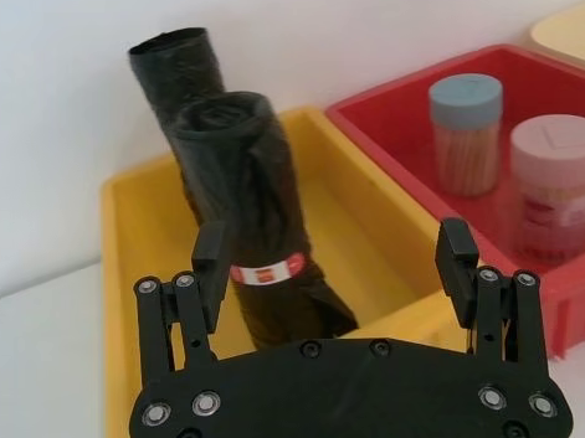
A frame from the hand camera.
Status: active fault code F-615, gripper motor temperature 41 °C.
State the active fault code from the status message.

The active fault code is F-615.

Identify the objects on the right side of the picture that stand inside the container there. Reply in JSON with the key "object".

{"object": "small lidded jars"}

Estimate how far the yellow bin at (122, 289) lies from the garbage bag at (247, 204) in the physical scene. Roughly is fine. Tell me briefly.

Close to 12 cm.

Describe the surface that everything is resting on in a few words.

A plain white surface

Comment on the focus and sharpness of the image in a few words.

Slightly soft and blurry

